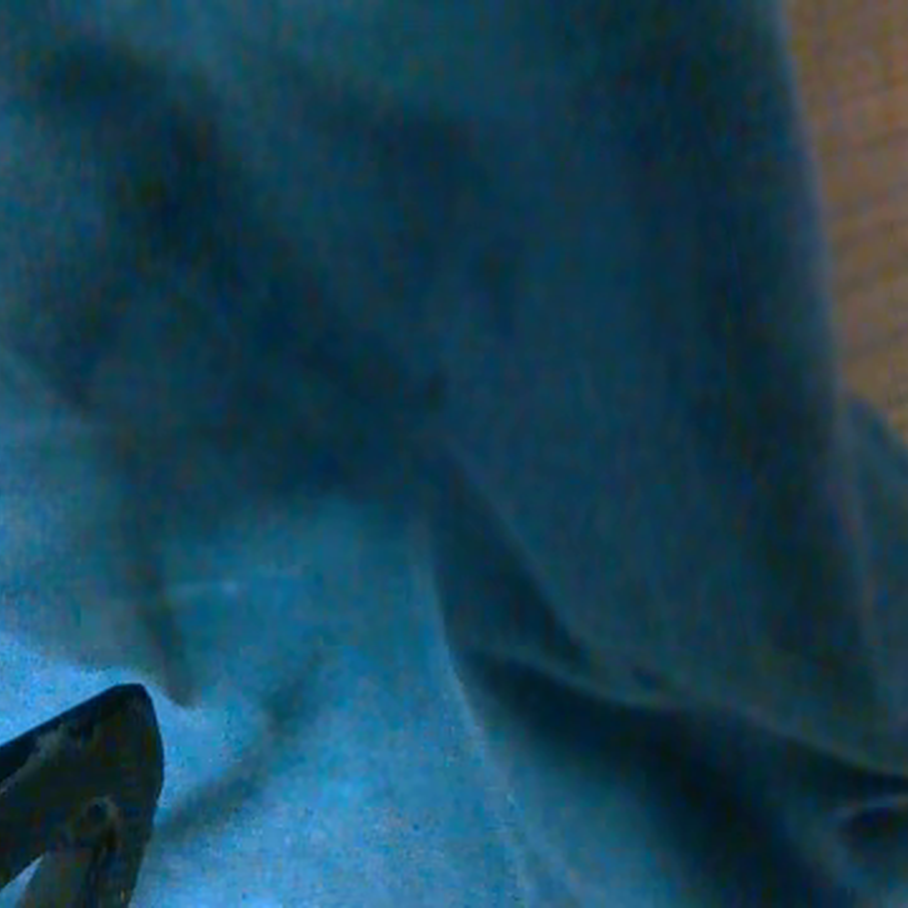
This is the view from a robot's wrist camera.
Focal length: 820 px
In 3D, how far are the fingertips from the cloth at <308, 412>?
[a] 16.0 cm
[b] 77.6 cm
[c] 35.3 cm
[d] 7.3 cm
[d]
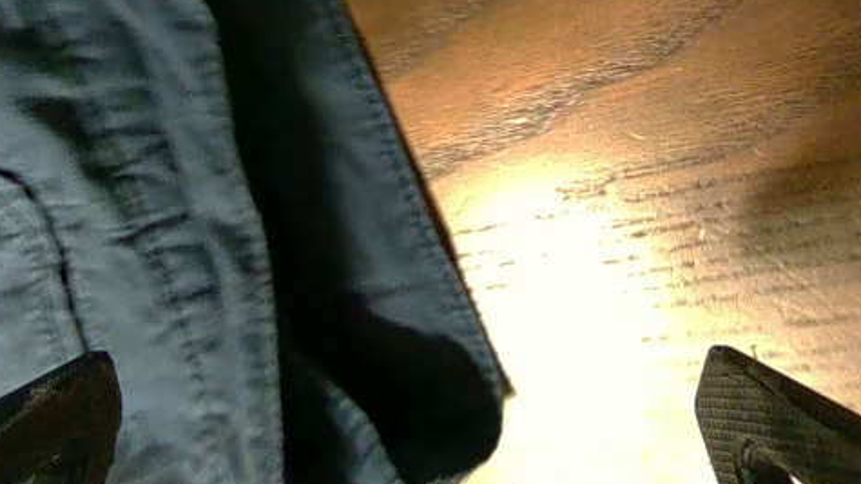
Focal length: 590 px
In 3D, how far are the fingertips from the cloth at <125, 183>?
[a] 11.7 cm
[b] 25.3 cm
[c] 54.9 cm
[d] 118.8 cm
[a]
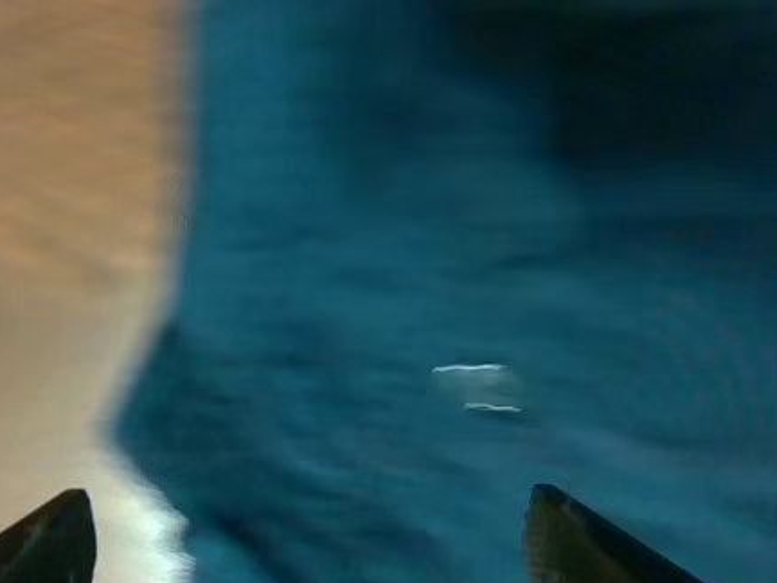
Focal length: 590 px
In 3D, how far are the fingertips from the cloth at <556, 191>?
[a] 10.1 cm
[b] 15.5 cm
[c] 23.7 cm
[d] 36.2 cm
[b]
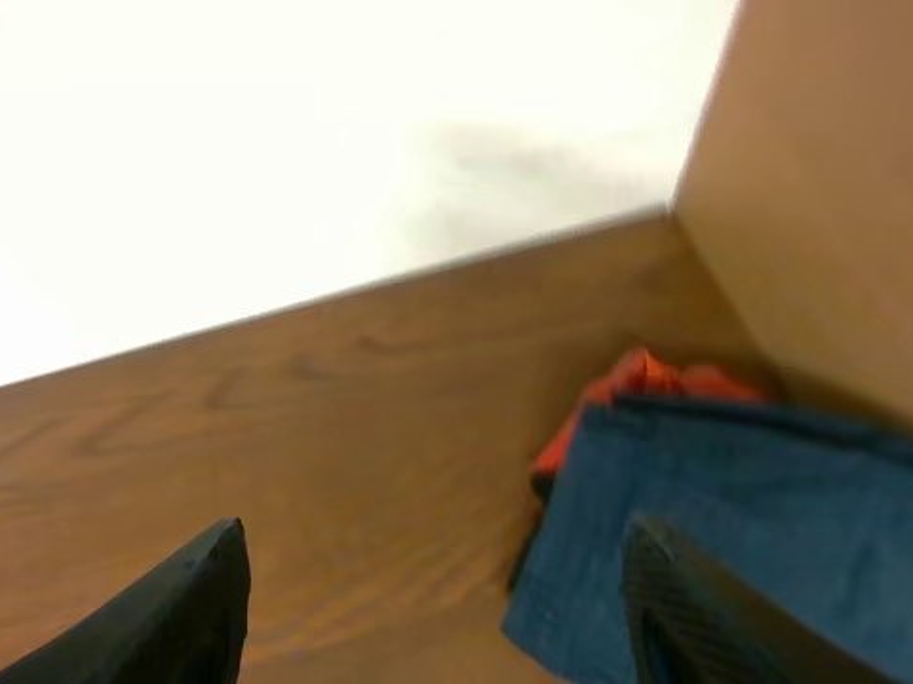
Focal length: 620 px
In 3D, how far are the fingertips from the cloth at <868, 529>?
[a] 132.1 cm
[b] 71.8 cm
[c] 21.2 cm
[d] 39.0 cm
[d]
